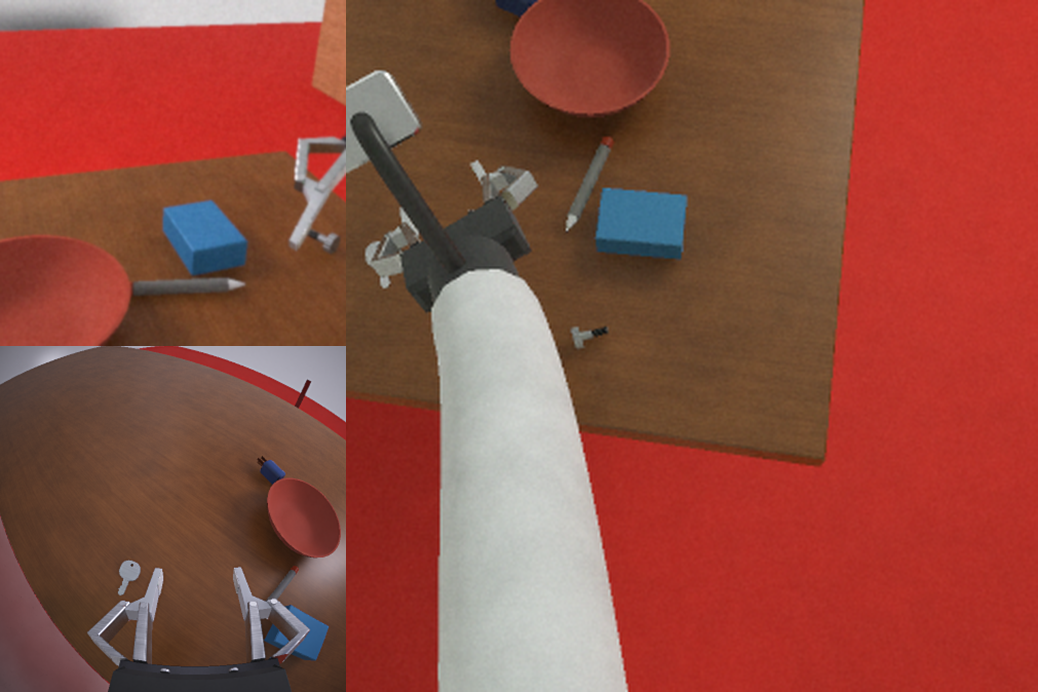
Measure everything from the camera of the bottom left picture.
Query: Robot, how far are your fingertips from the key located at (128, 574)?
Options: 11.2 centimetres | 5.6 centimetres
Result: 11.2 centimetres
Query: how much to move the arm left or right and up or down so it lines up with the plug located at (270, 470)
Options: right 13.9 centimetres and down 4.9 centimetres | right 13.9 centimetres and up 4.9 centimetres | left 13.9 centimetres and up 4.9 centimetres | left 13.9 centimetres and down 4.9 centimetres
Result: right 13.9 centimetres and up 4.9 centimetres
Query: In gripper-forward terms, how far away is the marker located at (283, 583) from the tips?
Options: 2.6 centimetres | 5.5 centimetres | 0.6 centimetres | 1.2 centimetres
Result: 5.5 centimetres
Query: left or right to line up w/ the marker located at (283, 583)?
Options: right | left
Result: right
